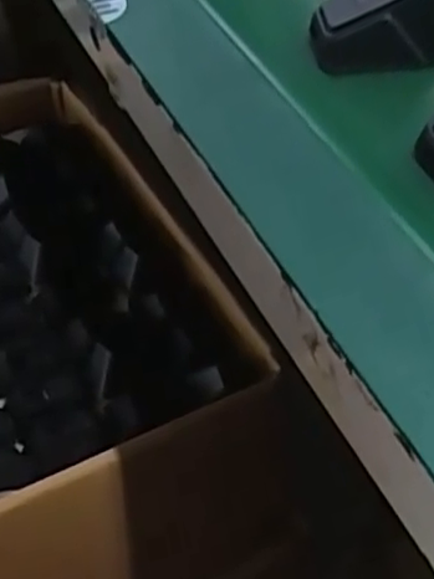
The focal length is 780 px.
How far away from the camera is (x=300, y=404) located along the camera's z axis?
0.665m

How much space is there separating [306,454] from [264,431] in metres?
0.051

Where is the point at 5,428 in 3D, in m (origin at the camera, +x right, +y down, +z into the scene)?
(-0.175, 0.114, 0.648)

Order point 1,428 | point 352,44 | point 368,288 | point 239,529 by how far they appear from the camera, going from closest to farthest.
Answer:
point 368,288 < point 352,44 < point 1,428 < point 239,529

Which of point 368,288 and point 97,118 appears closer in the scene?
point 368,288

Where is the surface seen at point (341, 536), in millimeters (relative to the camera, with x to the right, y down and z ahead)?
(118, 235, 746)

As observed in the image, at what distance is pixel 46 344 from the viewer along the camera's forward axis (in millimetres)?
680

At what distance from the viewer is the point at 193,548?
28.17 inches

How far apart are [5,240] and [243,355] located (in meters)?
0.250

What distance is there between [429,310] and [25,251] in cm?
46.6

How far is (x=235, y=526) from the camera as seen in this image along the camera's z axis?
2.368ft

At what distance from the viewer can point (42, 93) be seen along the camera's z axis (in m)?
0.764

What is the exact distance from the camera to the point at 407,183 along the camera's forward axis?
1.127ft

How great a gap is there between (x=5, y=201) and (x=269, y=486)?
1.165 ft

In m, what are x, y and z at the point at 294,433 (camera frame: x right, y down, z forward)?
(0.068, 0.126, 0.684)

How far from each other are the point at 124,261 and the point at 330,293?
0.400 metres

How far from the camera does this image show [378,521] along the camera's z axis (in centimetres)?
74.3

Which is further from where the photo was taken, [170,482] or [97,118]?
[97,118]

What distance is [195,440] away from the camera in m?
0.648

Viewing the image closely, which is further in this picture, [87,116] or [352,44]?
[87,116]

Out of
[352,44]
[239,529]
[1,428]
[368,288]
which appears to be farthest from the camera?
[239,529]

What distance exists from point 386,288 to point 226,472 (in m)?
0.410

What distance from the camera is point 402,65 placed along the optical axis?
388 mm
